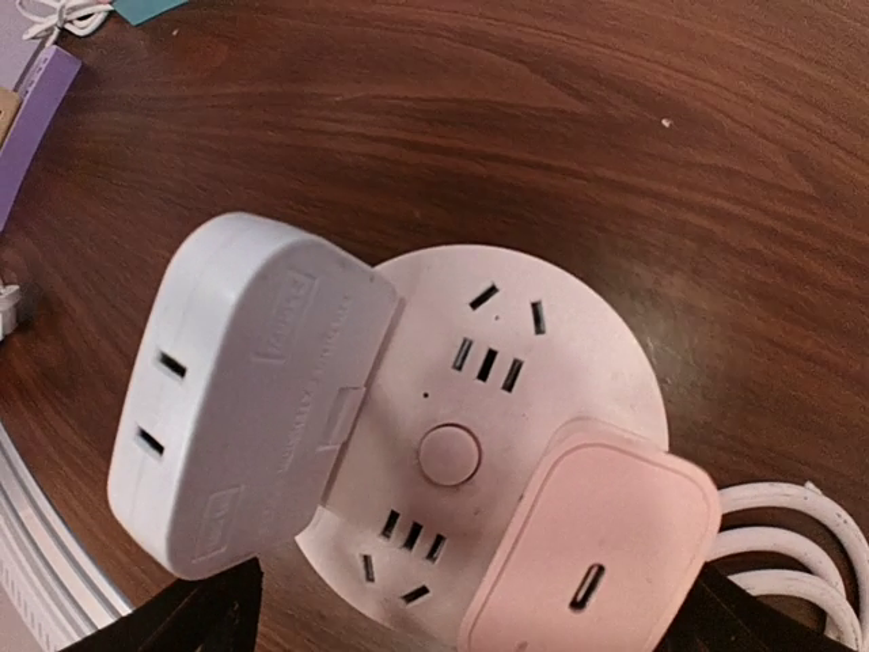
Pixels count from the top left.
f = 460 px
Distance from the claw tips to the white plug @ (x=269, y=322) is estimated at 6.7 cm.
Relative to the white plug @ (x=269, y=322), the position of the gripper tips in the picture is lower.
